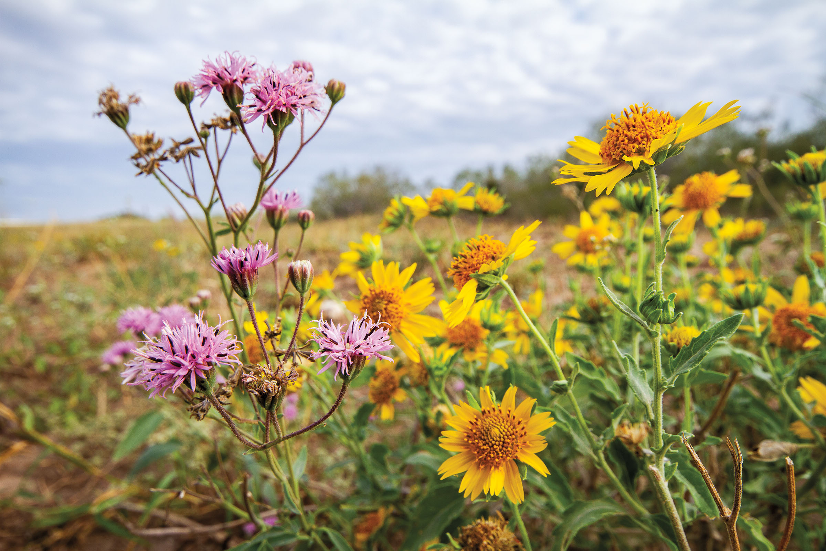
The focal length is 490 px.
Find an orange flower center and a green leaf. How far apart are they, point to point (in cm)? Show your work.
Orange flower center: pixel (634, 132), depth ≈ 12.6 cm
Green leaf: pixel (702, 346), depth ≈ 11.5 cm
Gap across the image ≈ 5.4 cm
Depth gap = 12.6 - 11.5 = 1.1 cm
Straight-line distance = √(gap across the image² + depth gap²) = √(5.4² + 1.1²) = 5.5 cm
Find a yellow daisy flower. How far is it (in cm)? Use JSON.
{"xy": [638, 144], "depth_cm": 12.4}
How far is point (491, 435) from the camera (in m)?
0.133
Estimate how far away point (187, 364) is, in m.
0.106
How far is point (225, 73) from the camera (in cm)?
13.2
